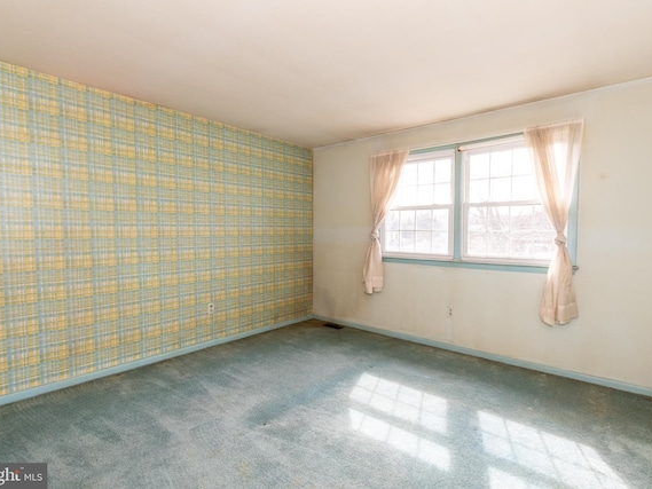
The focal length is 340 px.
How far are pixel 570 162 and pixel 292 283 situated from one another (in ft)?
11.3

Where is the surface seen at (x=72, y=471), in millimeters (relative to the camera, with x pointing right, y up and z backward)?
(-1347, -1210, -1832)

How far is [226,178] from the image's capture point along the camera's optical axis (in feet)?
12.9

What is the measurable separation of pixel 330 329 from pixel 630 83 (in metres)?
3.84

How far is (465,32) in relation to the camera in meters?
2.01

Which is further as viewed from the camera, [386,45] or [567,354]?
[567,354]

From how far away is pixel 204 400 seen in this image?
8.56 ft

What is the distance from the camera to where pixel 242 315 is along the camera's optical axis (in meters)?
4.15

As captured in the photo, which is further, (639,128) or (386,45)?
(639,128)

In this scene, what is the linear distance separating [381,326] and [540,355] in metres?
1.76

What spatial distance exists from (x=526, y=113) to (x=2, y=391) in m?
4.86

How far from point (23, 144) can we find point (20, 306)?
122 cm

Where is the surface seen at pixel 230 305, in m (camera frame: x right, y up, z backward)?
(-1.12, -0.72, -4.03)

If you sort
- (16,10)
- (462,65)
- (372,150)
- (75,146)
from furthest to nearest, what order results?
(372,150) → (75,146) → (462,65) → (16,10)

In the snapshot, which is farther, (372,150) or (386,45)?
(372,150)

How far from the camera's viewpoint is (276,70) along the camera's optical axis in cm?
255

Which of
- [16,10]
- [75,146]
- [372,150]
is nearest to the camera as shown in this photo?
[16,10]

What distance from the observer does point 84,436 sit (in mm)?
2141

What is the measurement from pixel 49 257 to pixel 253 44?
2286 mm

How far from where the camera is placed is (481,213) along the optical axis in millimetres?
3436

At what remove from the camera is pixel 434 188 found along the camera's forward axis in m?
3.80

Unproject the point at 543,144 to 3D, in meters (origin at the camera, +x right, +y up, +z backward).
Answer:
(1.94, 0.89, -2.95)

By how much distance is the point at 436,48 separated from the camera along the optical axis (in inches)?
86.2
